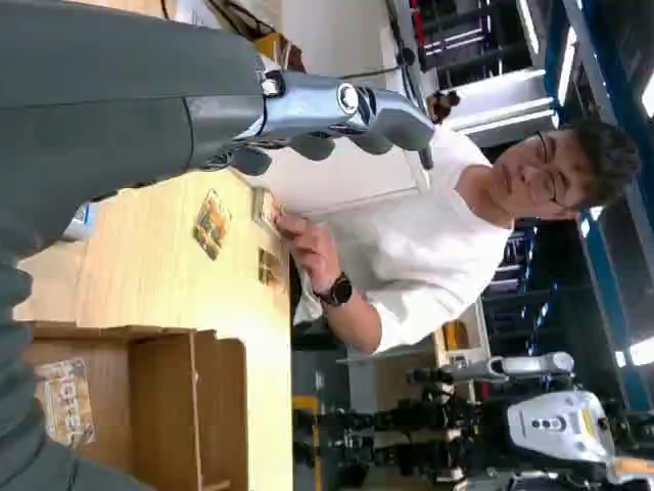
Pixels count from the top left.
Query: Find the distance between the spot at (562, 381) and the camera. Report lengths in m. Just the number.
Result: 1.790
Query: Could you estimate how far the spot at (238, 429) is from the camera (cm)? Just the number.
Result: 29.0
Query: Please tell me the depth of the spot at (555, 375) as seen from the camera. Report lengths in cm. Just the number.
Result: 179.6
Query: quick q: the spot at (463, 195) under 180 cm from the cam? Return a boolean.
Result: true
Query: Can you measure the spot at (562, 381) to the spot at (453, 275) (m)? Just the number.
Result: 1.305
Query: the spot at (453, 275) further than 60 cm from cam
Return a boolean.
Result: true
